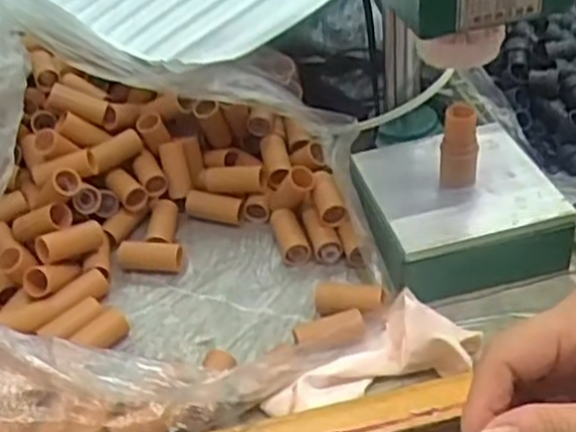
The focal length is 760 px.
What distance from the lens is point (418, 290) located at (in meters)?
0.522

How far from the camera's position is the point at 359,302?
51.7 centimetres

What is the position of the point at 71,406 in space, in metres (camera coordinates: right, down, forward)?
(-0.119, 0.105, 0.416)

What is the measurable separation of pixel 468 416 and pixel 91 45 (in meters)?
0.406

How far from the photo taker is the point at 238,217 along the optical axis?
60.2 cm

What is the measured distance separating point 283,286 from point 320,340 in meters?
0.074

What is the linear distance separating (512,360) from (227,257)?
31.2cm

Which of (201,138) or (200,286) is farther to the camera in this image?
(201,138)

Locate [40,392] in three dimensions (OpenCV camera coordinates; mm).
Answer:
(-136, 97, 413)

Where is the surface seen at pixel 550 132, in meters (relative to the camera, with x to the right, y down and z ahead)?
(0.217, -0.069, 0.636)

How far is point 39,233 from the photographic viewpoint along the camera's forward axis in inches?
21.52

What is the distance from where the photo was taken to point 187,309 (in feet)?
1.769

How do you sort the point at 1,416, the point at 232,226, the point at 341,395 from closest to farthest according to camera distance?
1. the point at 1,416
2. the point at 341,395
3. the point at 232,226

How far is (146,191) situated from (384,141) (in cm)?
19.4

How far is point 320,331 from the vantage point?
19.50 inches

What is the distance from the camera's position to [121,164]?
2.026 ft

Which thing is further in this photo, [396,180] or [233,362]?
[396,180]

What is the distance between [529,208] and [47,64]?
403mm

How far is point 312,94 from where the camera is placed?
0.692m

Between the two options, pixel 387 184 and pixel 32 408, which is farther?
pixel 387 184

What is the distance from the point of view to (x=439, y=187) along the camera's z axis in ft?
1.782

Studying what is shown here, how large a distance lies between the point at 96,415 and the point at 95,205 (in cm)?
20.0

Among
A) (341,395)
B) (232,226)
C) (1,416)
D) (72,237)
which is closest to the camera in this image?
(1,416)
